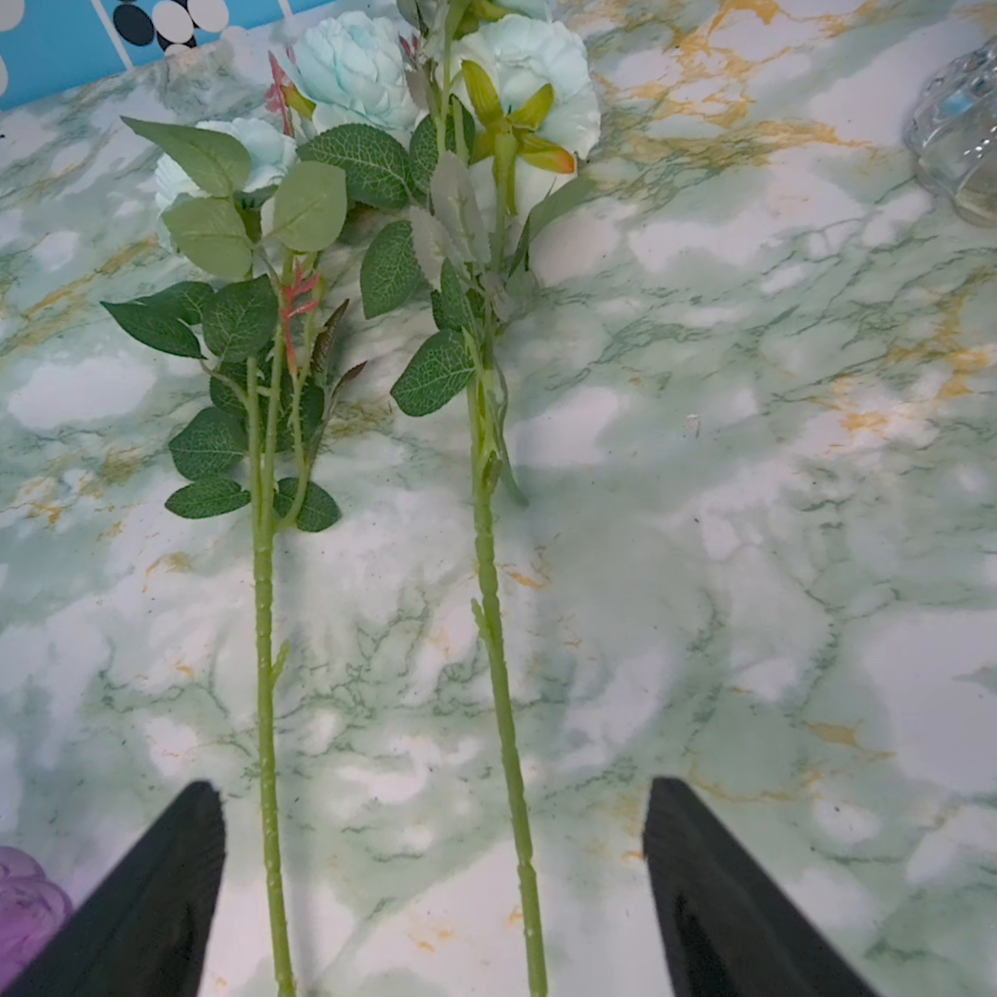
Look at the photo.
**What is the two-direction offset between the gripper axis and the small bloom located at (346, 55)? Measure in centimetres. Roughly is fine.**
3 centimetres to the left, 11 centimetres up

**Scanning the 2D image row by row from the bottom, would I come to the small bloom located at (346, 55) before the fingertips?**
no

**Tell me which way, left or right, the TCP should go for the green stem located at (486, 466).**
right

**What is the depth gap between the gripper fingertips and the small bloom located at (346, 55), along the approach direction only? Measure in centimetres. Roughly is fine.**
~25 centimetres

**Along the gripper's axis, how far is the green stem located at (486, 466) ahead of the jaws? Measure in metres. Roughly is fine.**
~0.13 metres

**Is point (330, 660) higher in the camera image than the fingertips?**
yes

